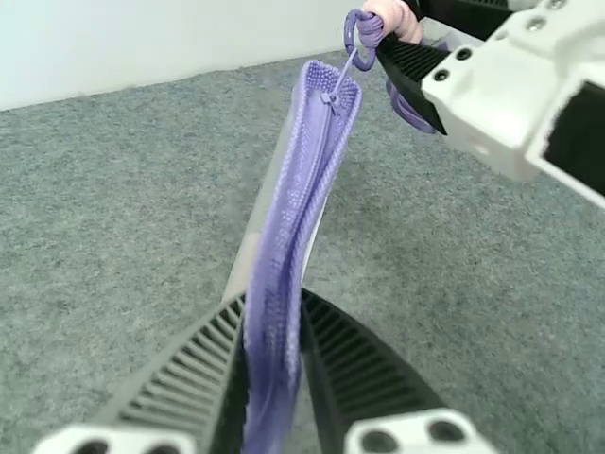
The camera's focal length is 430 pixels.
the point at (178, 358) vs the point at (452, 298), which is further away the point at (452, 298)
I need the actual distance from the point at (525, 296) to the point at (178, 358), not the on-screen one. 348 mm
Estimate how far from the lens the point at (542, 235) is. 407 mm
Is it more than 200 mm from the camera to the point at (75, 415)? yes
